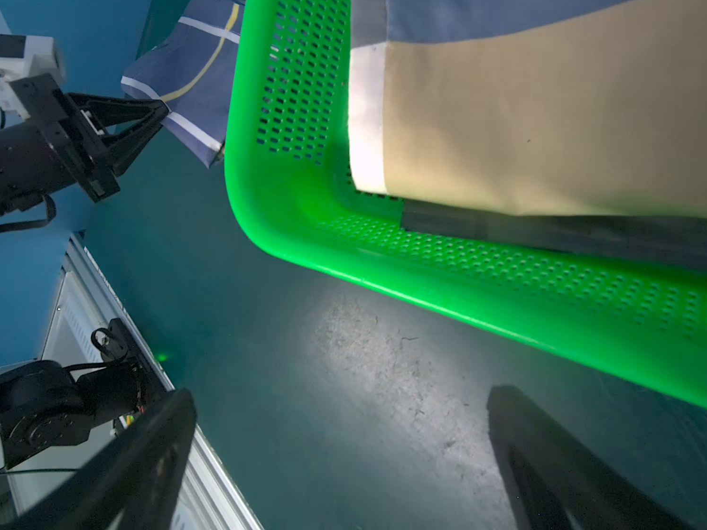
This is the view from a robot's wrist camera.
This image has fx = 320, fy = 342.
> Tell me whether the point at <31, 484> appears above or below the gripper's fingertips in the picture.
Below.
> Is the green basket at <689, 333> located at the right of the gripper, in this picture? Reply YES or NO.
YES.
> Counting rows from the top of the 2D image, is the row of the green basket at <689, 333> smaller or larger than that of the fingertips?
Smaller.
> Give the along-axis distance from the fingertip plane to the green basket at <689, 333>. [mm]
33 millimeters.
